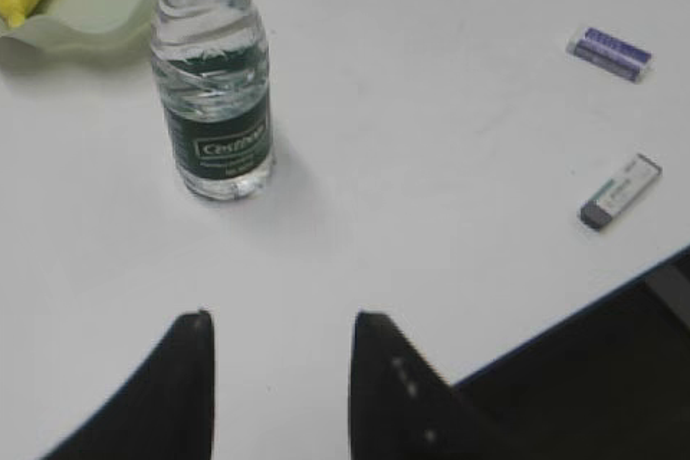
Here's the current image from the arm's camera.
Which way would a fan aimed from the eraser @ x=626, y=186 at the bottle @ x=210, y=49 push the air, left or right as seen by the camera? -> left
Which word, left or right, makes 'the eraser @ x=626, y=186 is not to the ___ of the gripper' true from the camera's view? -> left
